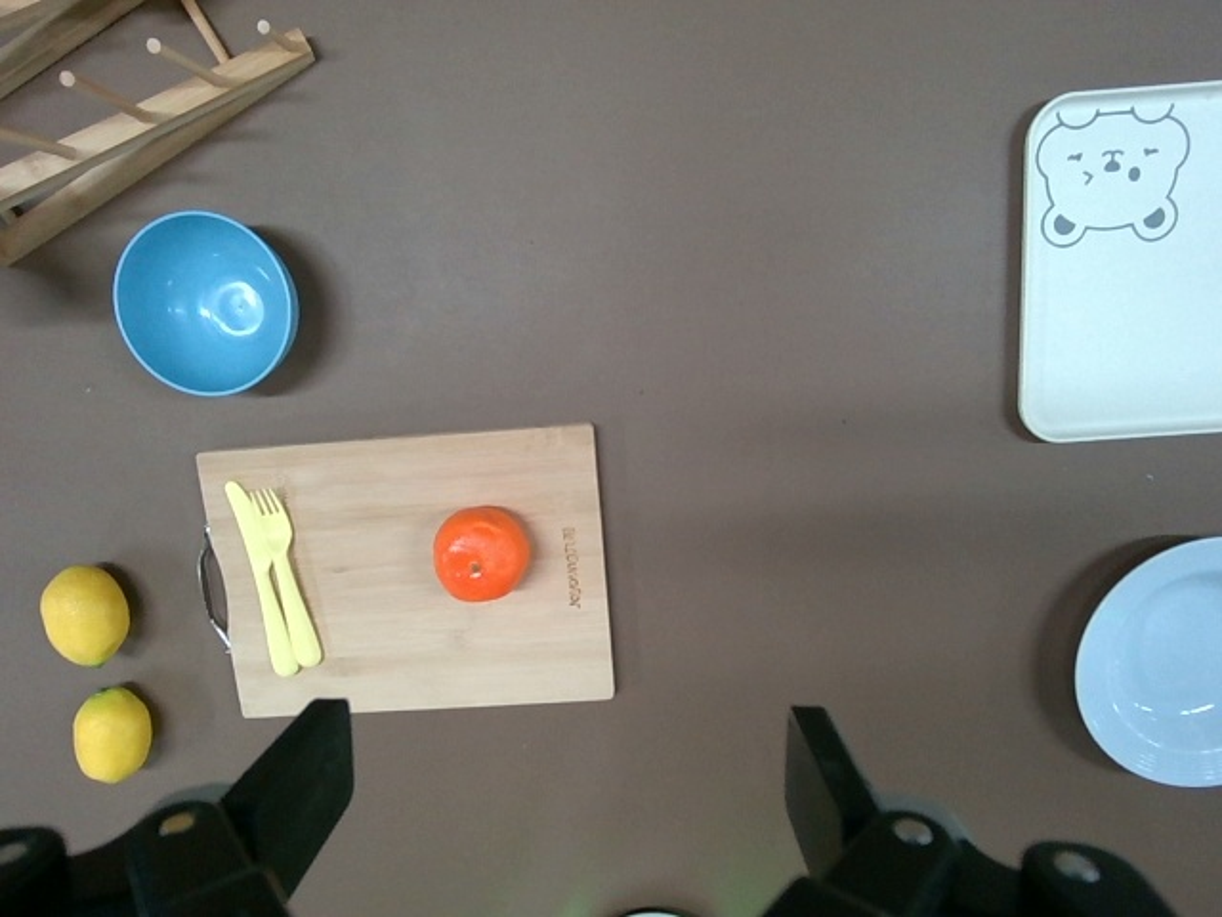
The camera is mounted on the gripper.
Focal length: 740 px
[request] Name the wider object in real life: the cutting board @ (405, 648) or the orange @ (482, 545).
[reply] The cutting board
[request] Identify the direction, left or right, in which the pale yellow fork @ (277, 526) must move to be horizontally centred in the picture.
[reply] Right
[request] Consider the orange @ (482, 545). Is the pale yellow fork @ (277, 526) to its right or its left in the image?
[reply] Left
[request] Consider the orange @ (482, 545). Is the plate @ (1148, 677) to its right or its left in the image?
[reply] Right
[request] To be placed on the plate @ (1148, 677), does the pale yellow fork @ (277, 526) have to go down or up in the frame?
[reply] Down
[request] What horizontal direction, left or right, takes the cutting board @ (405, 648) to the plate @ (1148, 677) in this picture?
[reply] Right
